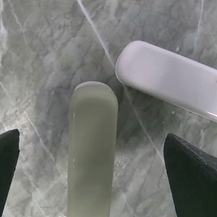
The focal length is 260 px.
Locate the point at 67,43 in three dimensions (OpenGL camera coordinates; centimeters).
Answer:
(-3.0, 4.8, -18.5)

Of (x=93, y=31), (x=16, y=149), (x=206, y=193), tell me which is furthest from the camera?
(x=93, y=31)

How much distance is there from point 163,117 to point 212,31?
0.074 meters

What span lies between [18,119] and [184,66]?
123mm

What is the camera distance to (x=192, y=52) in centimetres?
19.3

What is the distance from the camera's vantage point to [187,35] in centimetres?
19.1

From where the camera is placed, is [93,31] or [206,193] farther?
[93,31]

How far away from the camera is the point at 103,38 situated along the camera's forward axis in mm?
186

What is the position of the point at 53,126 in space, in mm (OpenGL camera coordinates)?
(-42, -14, -192)

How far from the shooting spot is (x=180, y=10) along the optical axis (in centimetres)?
18.8

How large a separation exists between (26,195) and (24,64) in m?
0.102

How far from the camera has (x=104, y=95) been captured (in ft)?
0.465

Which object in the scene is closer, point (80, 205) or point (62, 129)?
point (80, 205)

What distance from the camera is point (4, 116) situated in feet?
0.619

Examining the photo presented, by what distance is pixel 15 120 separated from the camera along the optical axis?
190 millimetres

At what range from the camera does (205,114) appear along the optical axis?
15.4 centimetres

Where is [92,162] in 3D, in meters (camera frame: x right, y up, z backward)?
(-0.010, -0.032, -0.151)

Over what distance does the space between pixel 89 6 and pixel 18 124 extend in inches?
4.01

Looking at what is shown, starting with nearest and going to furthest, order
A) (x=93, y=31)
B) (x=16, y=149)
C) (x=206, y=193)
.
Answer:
(x=206, y=193) → (x=16, y=149) → (x=93, y=31)

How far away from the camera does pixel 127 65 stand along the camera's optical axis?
0.154 meters

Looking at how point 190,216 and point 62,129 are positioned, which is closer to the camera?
point 190,216

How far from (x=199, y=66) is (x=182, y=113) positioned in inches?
2.20

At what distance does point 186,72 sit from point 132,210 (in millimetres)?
121
